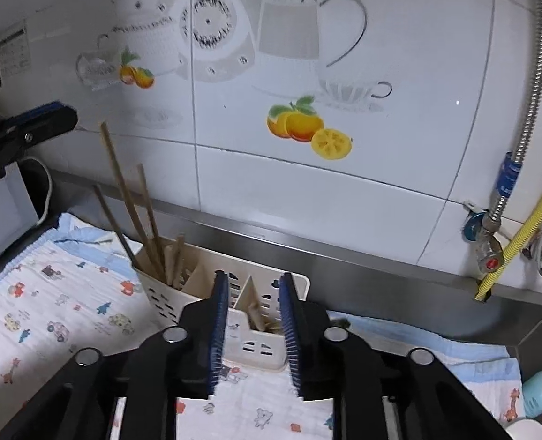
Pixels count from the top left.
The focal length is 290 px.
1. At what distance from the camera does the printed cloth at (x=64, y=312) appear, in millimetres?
369
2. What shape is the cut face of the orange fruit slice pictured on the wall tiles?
Round
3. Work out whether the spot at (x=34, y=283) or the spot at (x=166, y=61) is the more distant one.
spot at (x=34, y=283)
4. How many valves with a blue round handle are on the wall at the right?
One
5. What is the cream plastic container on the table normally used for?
Holding kitchen utensils
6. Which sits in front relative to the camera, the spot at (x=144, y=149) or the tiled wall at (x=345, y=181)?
tiled wall at (x=345, y=181)
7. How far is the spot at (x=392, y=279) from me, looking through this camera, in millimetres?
364
